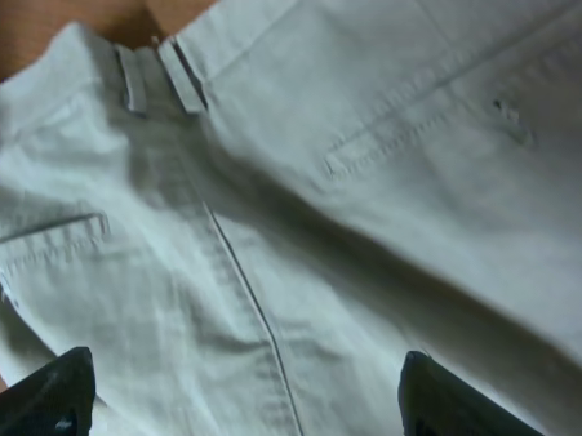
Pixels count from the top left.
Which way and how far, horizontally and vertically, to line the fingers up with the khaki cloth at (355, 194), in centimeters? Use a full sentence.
To line the gripper up with the khaki cloth at (355, 194), it should move 4.9 cm right and 0.6 cm up.

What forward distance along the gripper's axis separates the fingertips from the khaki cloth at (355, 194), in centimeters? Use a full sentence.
The fingertips would come level with the khaki cloth at (355, 194) after a forward move of 11.2 cm.

